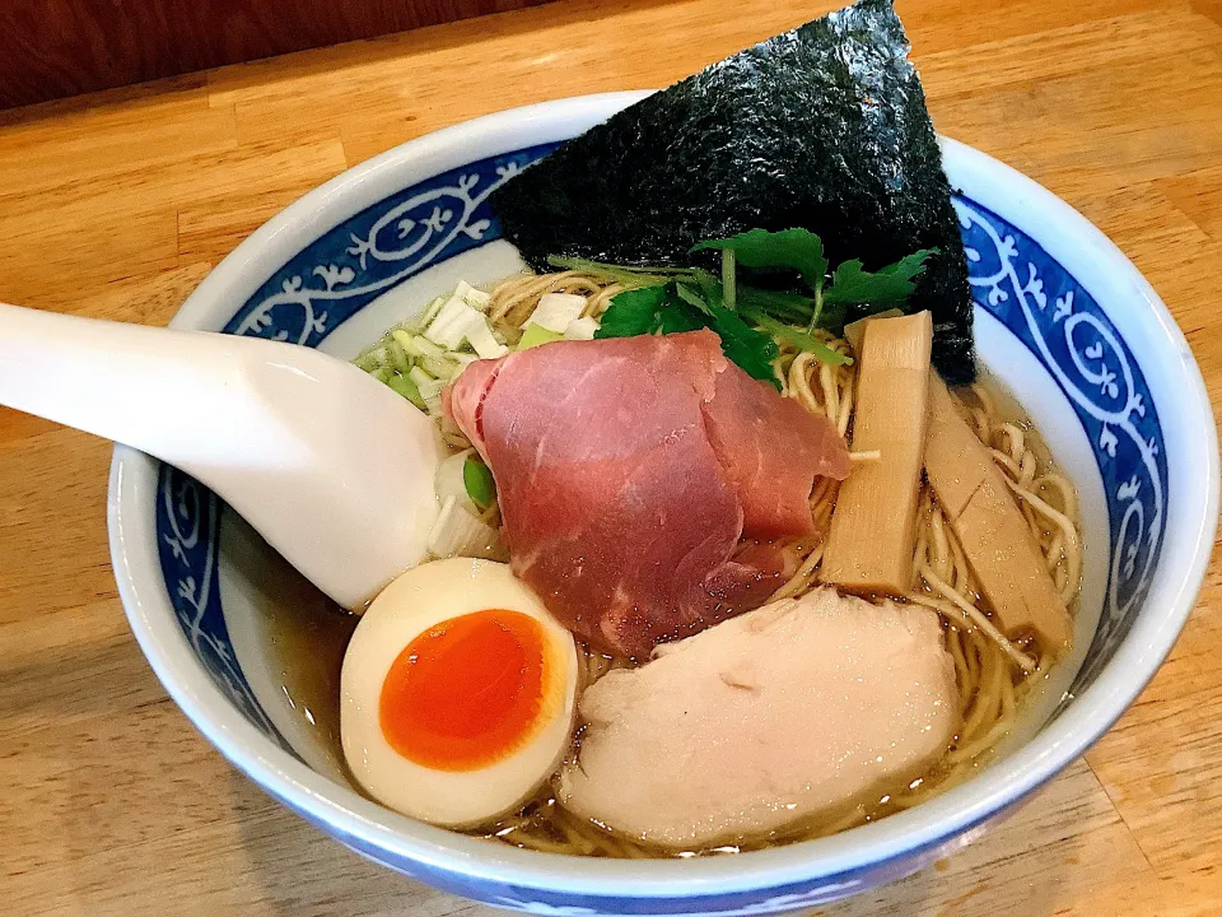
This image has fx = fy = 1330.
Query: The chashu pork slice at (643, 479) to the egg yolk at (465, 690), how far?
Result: 5.4 cm
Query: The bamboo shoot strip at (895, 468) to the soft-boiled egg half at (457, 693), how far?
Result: 10.1 cm
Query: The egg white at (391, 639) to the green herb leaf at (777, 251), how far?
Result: 11.9 cm
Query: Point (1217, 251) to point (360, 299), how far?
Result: 20.9 cm
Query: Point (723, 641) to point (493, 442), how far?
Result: 6.2 cm
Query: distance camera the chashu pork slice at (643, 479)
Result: 26.7 cm
